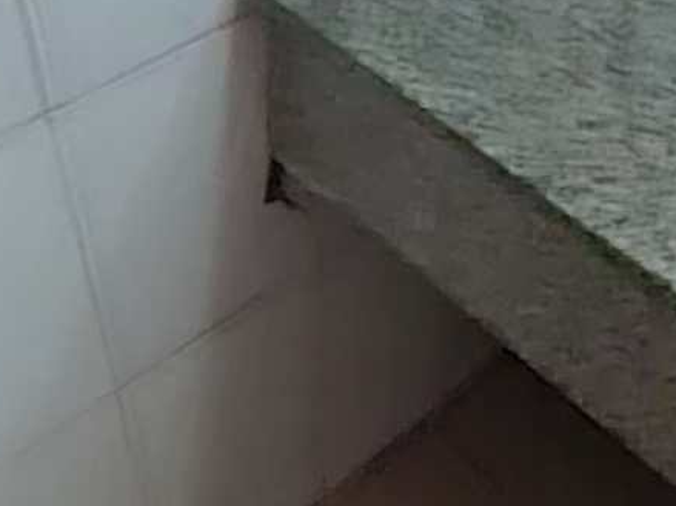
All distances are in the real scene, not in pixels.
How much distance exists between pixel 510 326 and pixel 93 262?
0.944 feet

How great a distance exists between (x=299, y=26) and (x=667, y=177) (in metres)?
0.244

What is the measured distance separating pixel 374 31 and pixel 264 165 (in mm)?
197

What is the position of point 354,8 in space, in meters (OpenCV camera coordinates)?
(0.010, -0.152, 0.666)

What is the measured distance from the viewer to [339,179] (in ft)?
2.534

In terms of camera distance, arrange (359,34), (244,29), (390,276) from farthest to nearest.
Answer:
(390,276)
(244,29)
(359,34)

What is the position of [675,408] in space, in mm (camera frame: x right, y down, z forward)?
(184, 84, 592)

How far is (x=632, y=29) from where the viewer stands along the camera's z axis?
64.9cm

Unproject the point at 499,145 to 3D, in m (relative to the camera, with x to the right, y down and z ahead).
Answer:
(0.087, -0.058, 0.582)

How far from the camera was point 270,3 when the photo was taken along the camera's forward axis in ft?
2.191

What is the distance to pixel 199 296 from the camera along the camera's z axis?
2.900ft

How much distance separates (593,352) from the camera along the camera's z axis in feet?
2.074

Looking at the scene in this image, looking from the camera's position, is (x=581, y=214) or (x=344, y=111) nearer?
(x=581, y=214)

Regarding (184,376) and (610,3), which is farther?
(184,376)

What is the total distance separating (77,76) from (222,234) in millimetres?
255

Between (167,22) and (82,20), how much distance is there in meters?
0.059

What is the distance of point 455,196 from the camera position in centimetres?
65.0

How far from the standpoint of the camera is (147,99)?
68.6 centimetres

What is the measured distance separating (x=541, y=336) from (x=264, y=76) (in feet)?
0.829

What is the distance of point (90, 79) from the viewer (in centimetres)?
64.2

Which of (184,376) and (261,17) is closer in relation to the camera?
(261,17)

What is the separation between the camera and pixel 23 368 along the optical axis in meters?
0.767

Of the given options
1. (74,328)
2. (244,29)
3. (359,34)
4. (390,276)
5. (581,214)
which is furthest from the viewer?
(390,276)
